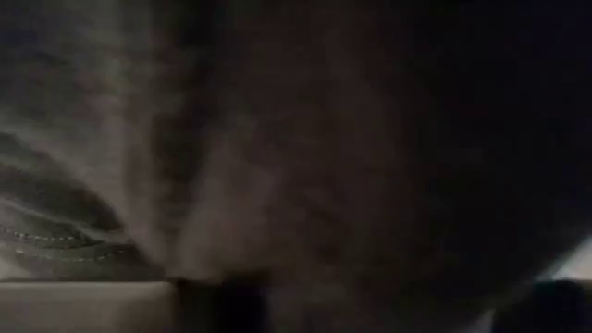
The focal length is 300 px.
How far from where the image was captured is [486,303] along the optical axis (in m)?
0.06
